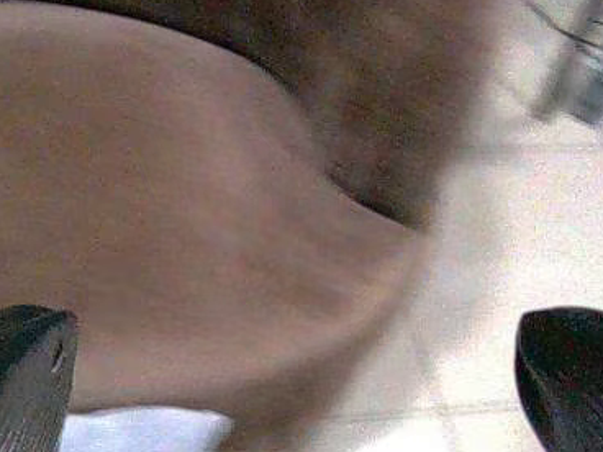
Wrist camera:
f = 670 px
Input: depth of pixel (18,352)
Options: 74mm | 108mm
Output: 74mm
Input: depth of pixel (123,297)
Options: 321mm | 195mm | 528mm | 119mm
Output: 528mm
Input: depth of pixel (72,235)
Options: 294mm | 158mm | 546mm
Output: 546mm
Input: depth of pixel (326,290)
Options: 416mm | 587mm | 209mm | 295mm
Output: 587mm
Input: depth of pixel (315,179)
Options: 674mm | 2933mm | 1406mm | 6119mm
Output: 674mm
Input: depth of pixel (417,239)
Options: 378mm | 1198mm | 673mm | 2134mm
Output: 673mm
